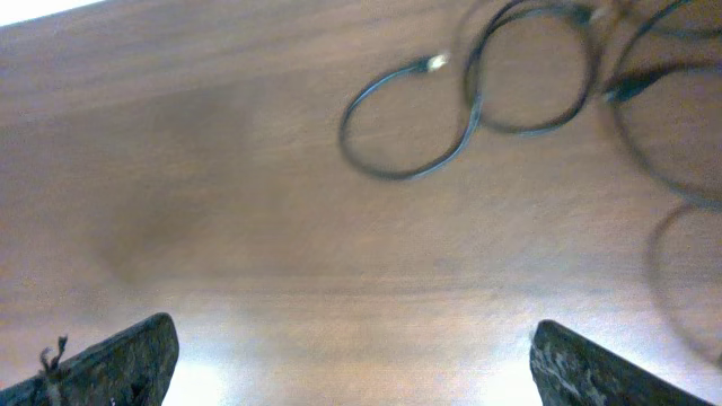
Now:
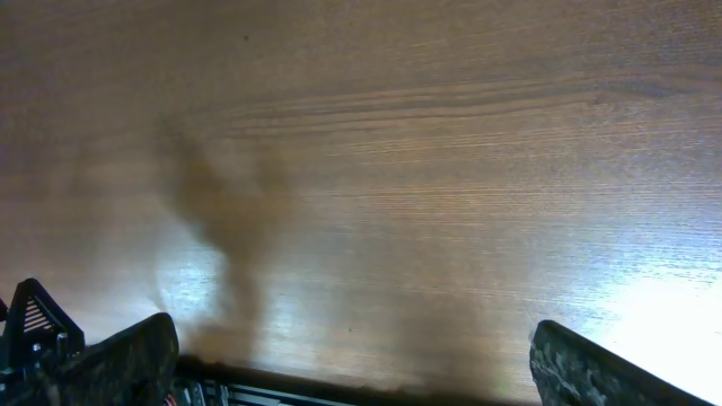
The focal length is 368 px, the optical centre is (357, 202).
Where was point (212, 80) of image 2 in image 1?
[155, 254]
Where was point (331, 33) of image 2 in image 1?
[272, 224]
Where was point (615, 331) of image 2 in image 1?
out of view
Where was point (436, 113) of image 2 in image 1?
[363, 299]
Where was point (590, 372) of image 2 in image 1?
on the gripper
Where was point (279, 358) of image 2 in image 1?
out of view
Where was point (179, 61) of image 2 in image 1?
[125, 233]
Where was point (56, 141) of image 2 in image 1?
out of view
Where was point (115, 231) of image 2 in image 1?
out of view
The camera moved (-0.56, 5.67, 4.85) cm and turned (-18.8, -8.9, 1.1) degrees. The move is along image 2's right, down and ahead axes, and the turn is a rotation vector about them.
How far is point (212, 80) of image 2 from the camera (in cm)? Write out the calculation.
In image 1: (155, 254)
Lens distortion: small
Without the rotation = (155, 254) rotated by (18.8, 8.9, -1.1) degrees = (223, 136)
Parallax in y = 136 - 80 = 56 px
Pixels from centre = 136 - 202 = -66 px
Depth = (focal length * move down - pixels from centre * move ahead) / parallax = (368 * 5.67 - (-66) * 4.85) / 56 = (2086.56 - (-320.1)) / 56 = 2406.66 / 56 = 43.0 cm
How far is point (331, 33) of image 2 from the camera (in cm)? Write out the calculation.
In image 1: (272, 224)
Lens distortion: small
Without the rotation = (272, 224) rotated by (18.8, 8.9, -1.1) degrees = (328, 103)
Parallax in y = 103 - 33 = 70 px
Pixels from centre = 103 - 202 = -99 px
Depth = (focal length * move down - pixels from centre * move ahead) / parallax = (368 * 5.67 - (-99) * 4.85) / 70 = (2086.56 - (-480.15)) / 70 = 2566.71 / 70 = 36.7 cm
